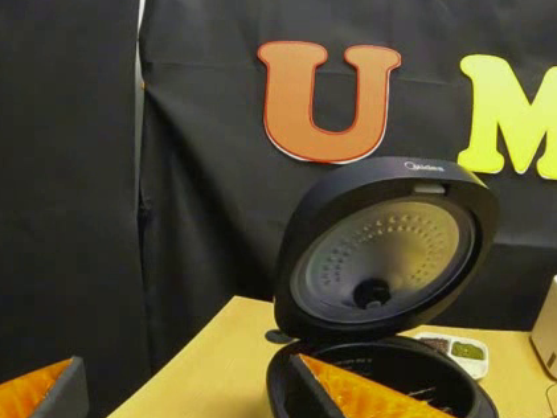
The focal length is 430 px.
Prompt: Is point (310,114) at less than 740 mm from the camera? (Y/N)
Response: N

Prompt: Is point (56,242) at less than 1900 mm from the camera? (Y/N)
Response: Y

Prompt: Is point (41,48) at less than 300 mm from the camera? (Y/N)
Response: N

Prompt: Is point (250,102) at less than 600 mm from the camera? (Y/N)
Response: N

Prompt: Is point (45,266) at less than 1000 mm from the camera? (Y/N)
Response: Y

Prompt: Is point (344,33) at less than 450 mm from the camera? (Y/N)
Response: N

Prompt: distance camera point (439,62)
(in mm)
Response: 862

